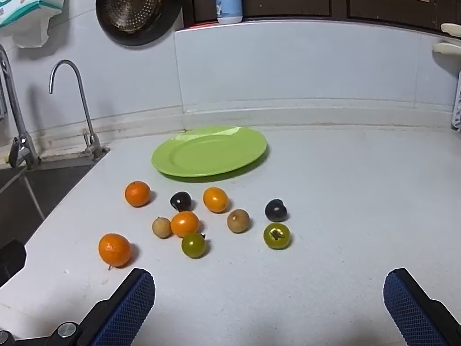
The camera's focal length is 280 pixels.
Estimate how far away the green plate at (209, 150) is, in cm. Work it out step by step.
True span ~ 21.7 cm
Edges: (151, 161), (265, 141)
Span in pixels = sqrt((265 - 151)**2 + (161 - 141)**2) = 116 px
Depth = focal length * true span / span in pixels = 280 * 21.7 / 116 = 52.4 cm
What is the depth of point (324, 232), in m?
0.328
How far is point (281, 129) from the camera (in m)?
0.624
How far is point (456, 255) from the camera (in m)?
0.275
